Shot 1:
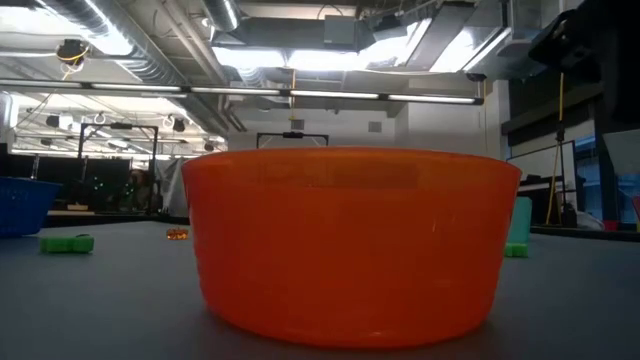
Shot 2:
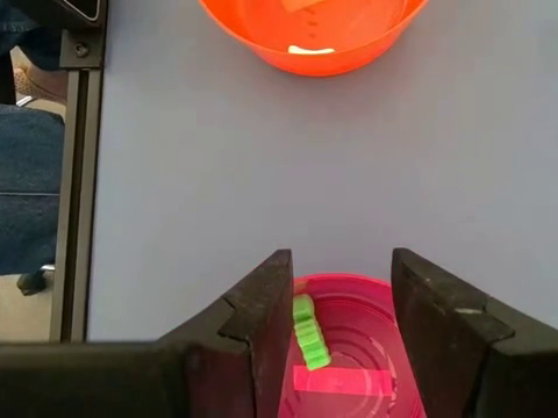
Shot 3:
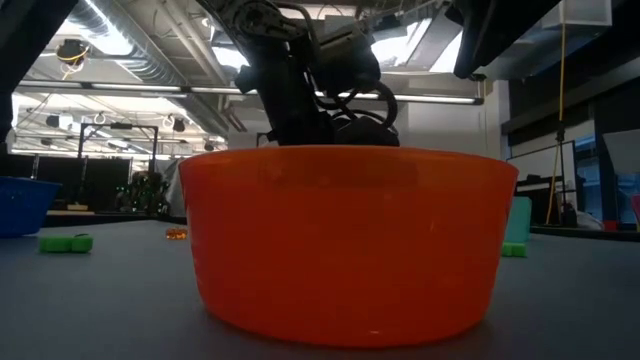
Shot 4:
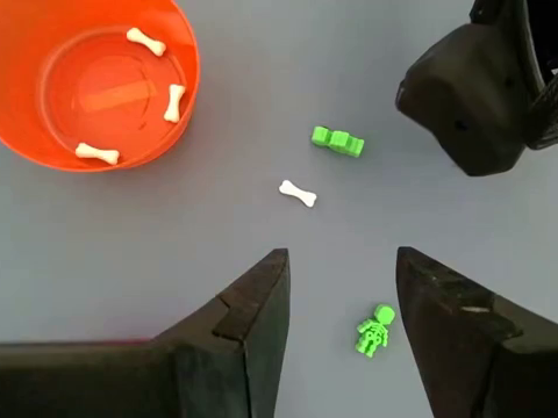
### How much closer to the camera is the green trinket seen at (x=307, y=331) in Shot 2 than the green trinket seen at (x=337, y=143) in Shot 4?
7.3 cm

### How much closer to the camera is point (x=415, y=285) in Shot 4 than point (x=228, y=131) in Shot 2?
11.9 cm

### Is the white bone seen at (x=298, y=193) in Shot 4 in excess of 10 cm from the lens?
Yes

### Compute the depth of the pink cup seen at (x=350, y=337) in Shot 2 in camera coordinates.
18.6 cm

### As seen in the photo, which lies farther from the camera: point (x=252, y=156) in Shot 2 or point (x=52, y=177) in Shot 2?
Point (x=52, y=177) in Shot 2

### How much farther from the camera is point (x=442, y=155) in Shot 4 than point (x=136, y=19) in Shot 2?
4.5 cm

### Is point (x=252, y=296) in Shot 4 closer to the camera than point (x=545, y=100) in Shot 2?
Yes

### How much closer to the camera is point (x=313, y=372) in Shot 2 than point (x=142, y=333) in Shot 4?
5.6 cm

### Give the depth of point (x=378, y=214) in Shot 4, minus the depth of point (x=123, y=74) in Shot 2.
3.9 cm

